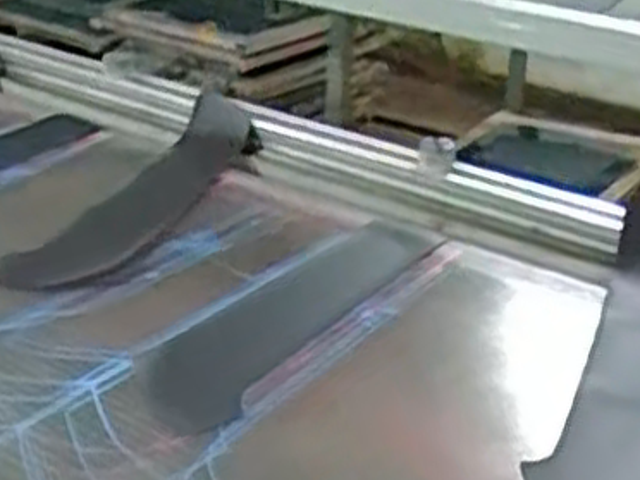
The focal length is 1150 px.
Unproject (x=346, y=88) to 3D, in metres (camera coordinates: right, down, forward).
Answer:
(0.055, -0.314, 2.379)

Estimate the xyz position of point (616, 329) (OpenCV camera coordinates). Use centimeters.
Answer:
(24.9, 7.5, 97.6)

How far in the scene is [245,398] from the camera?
2.870ft

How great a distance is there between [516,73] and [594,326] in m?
1.742

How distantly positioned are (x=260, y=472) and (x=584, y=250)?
17.01 inches

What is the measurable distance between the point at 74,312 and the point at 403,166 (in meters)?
0.389

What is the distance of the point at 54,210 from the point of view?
1.194m

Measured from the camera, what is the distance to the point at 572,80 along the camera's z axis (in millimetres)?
2674

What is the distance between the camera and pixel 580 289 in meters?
1.028

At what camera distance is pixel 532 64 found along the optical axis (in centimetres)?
258.4

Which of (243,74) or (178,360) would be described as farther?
(243,74)

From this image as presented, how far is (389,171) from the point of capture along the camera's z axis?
120.9cm

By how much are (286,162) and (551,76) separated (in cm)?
156.6

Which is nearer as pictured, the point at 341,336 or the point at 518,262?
the point at 341,336

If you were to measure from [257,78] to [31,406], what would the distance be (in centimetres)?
149.5

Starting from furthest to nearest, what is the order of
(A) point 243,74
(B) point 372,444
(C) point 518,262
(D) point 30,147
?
(A) point 243,74 > (D) point 30,147 > (C) point 518,262 > (B) point 372,444

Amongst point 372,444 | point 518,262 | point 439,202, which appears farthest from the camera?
point 439,202

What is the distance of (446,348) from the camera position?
0.946 m

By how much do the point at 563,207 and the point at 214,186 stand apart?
0.352 meters

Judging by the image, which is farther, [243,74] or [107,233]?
[243,74]

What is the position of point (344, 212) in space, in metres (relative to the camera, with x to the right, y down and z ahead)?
(0.025, -0.028, 1.168)

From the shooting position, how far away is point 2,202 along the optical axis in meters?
1.184

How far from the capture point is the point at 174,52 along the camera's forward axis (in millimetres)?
2467
